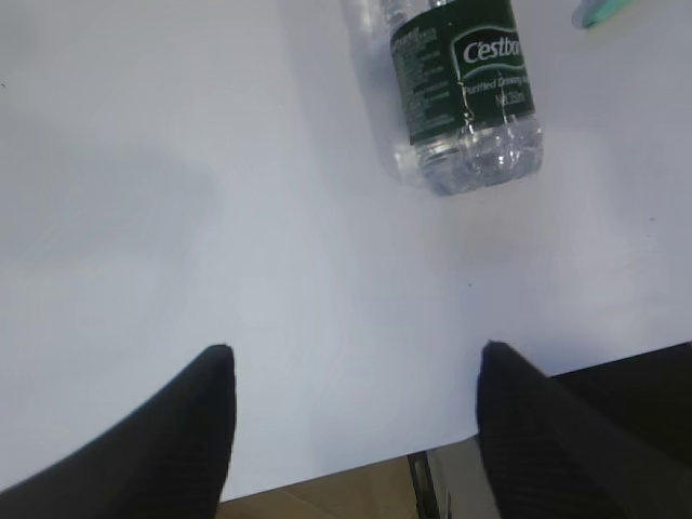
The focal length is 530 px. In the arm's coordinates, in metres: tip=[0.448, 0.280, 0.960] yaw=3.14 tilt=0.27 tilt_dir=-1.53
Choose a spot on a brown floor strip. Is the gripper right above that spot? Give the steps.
Brown floor strip: pixel (325, 492)
Where the gripper would land: (355, 265)
Error right in the image ≈ -0.017 m
Error up in the image ≈ -0.141 m
Image right, in the arm's axes = (cos(yaw), sin(yaw)) = (cos(3.14), sin(3.14)) = (-1.000, 0.002)
Image up, in the arm's axes = (-sin(yaw), cos(yaw)) = (-0.002, -1.000)
Move = error right × image right + error up × image up = -0.017 × (-1.000, 0.002) + (-0.141) × (-0.002, -1.000) = (0.017, 0.141) m
New position = tip + move = (0.448, 0.280) + (0.017, 0.141) = (0.465, 0.421) m
Length of the move = √(0.017² + 0.141²) = 0.142 m
Lined up (within 0.02 m)? 0.142 ≥ 0.02, so no
